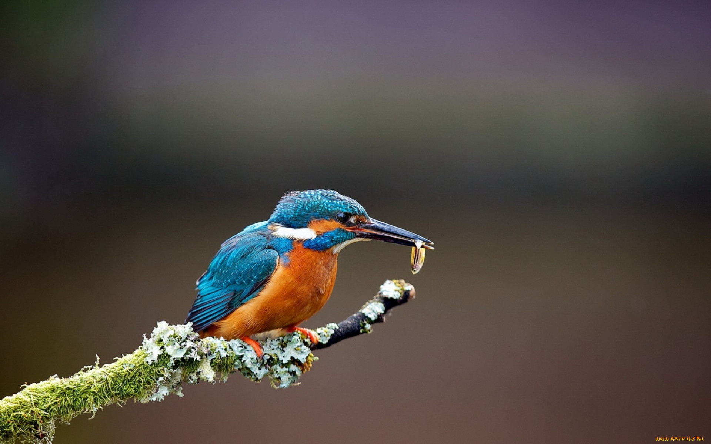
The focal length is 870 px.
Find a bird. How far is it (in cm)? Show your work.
Location: (284, 266)
Edge pixels: (194, 328), (367, 213)
Size in the image = √((367 − 194)² + (328 − 213)²) = 208 px
True size ≈ 10.5 cm
Depth = focal length × true size / size in the image = 870 × 10.5 / 208 = 43.9 cm
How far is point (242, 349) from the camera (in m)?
0.434
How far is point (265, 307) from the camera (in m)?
0.436
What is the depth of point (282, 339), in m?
0.455
